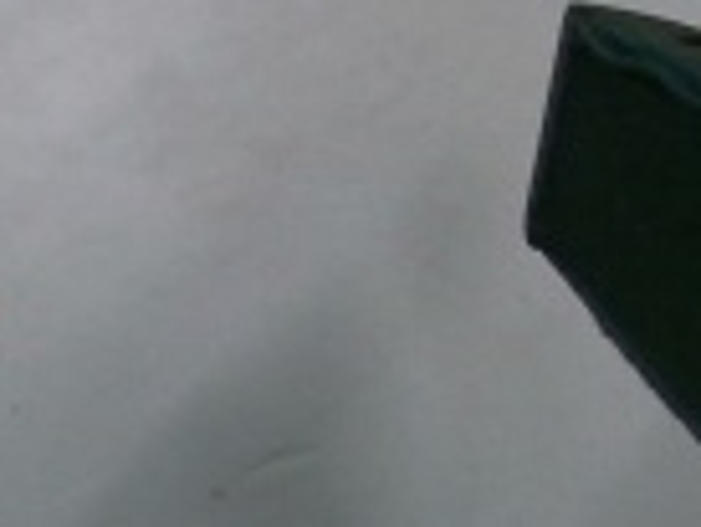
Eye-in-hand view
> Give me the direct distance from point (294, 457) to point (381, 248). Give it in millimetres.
Estimated: 29 mm.
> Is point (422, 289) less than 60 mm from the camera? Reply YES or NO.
NO
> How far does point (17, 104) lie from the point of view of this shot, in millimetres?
155 mm from the camera.
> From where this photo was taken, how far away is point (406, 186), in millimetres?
Somewhere near 149 mm.
